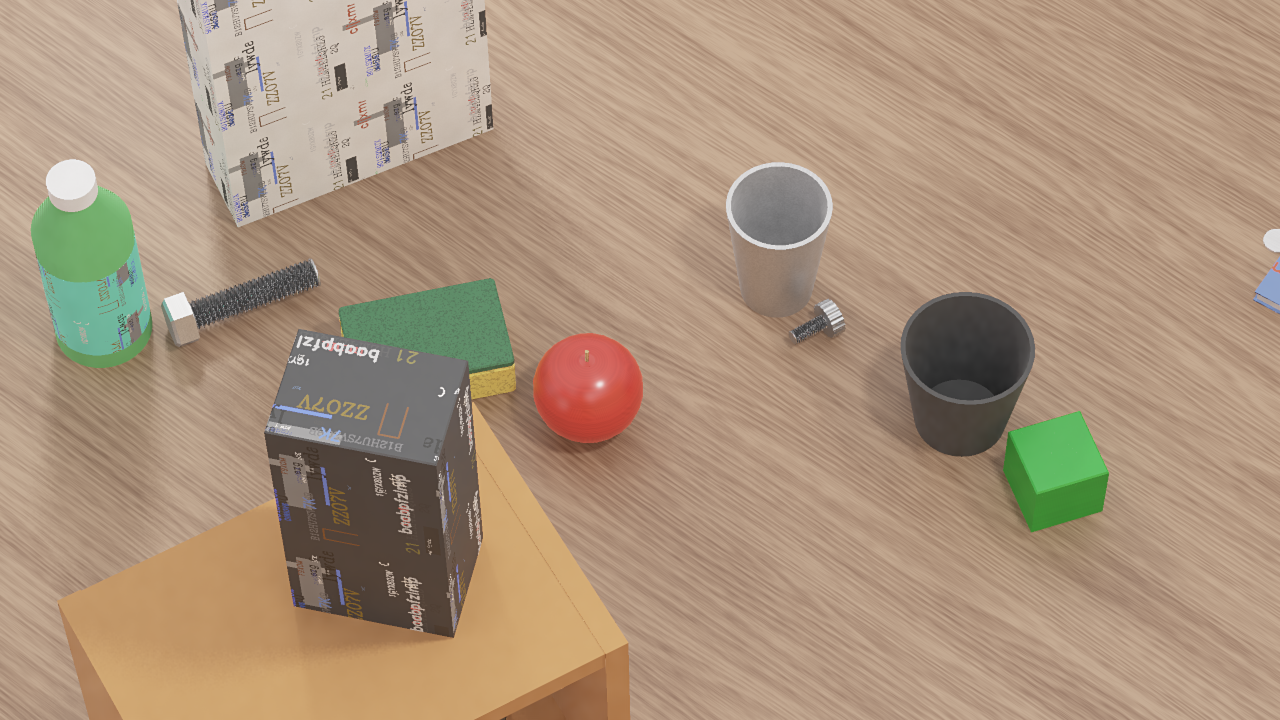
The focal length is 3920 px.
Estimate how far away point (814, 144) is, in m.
2.594
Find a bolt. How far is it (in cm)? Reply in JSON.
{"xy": [822, 322], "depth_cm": 249.9}
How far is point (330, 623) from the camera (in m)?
2.034
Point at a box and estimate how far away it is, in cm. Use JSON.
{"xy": [376, 481], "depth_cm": 191.0}
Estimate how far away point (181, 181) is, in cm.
258.3
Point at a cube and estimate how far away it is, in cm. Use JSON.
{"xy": [1055, 471], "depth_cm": 239.9}
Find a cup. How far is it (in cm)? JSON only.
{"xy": [965, 369], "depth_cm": 248.0}
